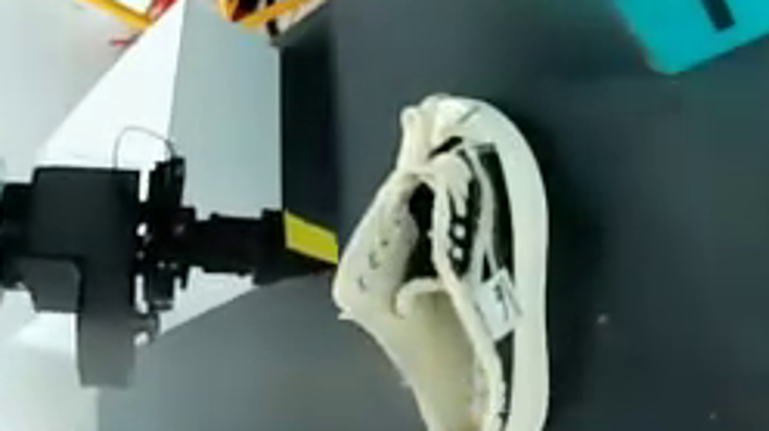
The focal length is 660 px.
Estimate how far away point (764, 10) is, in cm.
33.3
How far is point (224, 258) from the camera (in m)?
0.356
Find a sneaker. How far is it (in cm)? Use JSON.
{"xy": [441, 271], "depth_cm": 38.1}
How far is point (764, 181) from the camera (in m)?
0.339
